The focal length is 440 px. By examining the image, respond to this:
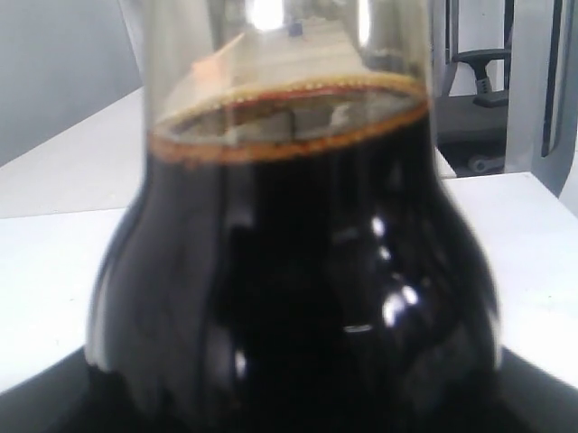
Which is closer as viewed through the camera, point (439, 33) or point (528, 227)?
point (528, 227)

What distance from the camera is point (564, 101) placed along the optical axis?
0.95m

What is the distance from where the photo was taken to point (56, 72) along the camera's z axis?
1.42 meters

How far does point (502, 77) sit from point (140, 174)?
6.485ft

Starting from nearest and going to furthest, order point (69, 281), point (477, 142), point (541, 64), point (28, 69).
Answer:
point (69, 281), point (541, 64), point (28, 69), point (477, 142)

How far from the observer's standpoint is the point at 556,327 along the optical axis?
0.26 meters

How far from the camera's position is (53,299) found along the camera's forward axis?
14.22 inches

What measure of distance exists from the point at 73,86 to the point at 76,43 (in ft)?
0.50

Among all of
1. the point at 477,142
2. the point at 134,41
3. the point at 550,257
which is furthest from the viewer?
the point at 134,41

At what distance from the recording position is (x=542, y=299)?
0.943 ft

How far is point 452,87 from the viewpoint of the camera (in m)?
2.23

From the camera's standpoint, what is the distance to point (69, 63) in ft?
4.88

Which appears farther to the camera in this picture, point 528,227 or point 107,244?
point 107,244

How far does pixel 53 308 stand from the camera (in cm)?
35.2

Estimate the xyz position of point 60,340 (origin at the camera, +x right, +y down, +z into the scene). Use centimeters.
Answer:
(-15.8, 10.1, 31.3)

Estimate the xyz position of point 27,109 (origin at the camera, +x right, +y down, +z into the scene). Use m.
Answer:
(-0.743, -0.248, 1.282)

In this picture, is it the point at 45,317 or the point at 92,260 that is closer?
the point at 45,317

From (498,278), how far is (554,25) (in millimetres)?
775

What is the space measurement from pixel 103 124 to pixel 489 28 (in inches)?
71.74

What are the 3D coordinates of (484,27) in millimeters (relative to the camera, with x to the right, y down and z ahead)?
(913, -785, 2084)

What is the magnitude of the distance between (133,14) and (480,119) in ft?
4.99

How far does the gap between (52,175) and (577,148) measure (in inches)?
40.94

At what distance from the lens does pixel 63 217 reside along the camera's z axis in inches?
20.18
